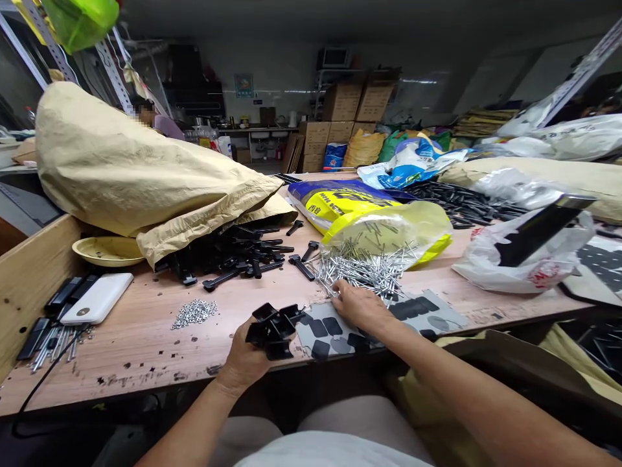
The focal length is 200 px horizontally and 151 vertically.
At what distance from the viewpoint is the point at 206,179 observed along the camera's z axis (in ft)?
1.321

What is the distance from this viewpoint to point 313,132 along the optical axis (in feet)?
7.740

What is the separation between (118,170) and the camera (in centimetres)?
36.2

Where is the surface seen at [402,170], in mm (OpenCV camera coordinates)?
(471, -455, 1228)

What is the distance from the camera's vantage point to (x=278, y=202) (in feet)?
2.235

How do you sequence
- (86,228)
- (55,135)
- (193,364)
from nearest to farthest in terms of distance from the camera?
(193,364) → (55,135) → (86,228)

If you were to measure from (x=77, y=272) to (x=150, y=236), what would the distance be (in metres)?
0.224

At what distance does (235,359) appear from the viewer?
25.0 cm

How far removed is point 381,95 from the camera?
2.163 meters

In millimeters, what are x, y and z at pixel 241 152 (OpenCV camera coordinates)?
(-1207, -1887, 3358)

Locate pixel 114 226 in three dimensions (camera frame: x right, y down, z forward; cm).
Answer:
(-48.6, -2.2, 41.3)

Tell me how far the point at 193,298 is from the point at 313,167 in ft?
9.188

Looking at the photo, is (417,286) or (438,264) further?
(438,264)

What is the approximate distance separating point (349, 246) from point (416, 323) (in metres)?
0.284

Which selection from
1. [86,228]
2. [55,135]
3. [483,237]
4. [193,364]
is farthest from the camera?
[483,237]

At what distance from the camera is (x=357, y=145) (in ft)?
7.305

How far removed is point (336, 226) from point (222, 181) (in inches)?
12.12

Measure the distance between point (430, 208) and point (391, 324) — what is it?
41.9 cm

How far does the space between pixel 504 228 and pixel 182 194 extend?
76.1 cm

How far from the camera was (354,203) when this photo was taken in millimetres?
584

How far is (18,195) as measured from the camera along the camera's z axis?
3.345 ft

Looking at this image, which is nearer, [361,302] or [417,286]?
[361,302]

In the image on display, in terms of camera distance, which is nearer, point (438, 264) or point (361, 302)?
point (361, 302)
